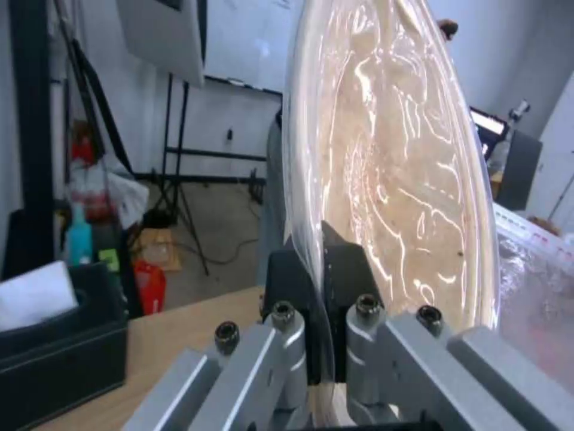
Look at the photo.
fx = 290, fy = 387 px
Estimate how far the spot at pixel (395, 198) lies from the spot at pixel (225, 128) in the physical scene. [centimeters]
266.3 cm
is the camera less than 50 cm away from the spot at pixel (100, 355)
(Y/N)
Y
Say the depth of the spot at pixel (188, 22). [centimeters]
127.5 cm
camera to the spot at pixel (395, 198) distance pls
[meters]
0.185 m
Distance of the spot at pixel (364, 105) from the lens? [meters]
0.181 m
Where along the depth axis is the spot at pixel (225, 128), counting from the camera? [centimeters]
269.6 cm
